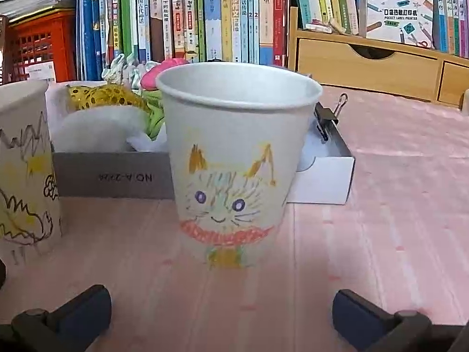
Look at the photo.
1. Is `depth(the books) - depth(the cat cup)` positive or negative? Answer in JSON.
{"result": "positive"}
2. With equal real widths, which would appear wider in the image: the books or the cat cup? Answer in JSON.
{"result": "the cat cup"}
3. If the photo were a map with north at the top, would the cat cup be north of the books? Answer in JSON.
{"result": "no"}
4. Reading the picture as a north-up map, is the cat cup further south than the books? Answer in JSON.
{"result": "yes"}
